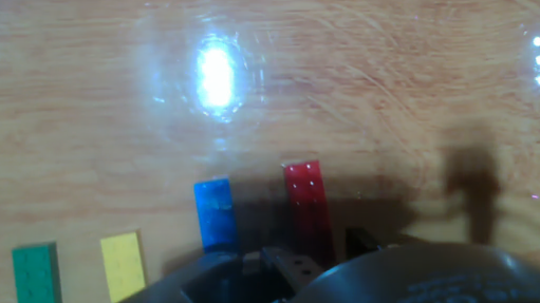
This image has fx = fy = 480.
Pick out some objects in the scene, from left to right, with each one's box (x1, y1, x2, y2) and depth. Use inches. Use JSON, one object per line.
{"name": "yellow lego brick", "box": [100, 232, 146, 303], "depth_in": 8.4}
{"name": "blue lego brick", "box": [194, 179, 239, 253], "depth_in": 8.5}
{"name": "red lego brick", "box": [284, 160, 336, 267], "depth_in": 8.7}

